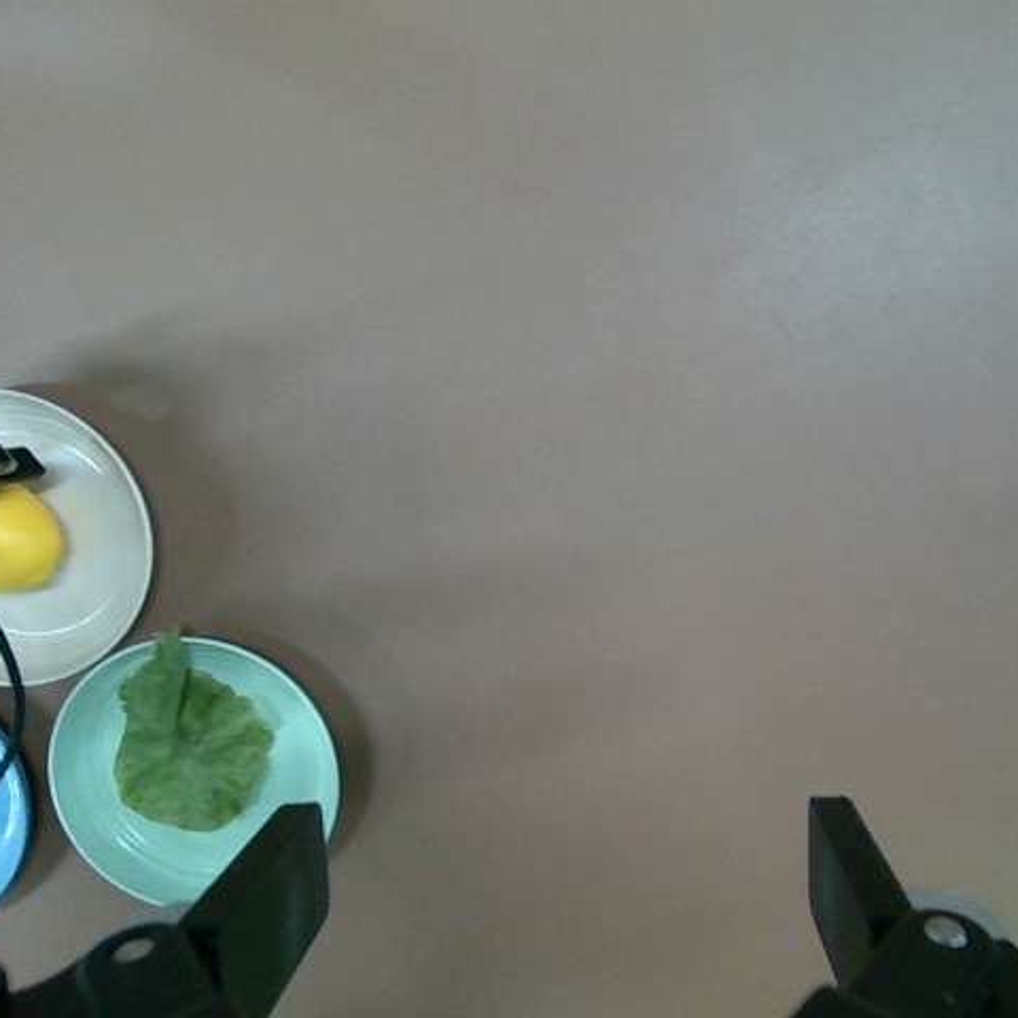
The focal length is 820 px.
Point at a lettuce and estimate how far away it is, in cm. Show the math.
Location: (191, 758)
Edge pixels: (120, 689), (245, 807)
Size in the image = sqrt((245 - 120)^2 + (807 - 689)^2) = 172 px
True size: about 11.6 cm
Distance from the camera = focal length * true size / size in the image = 820 * 11.6 / 172 = 55.3 cm
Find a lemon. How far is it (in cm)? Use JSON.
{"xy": [5, 539], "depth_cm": 50.8}
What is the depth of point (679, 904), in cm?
58.6
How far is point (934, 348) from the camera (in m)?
0.533
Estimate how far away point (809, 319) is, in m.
0.531
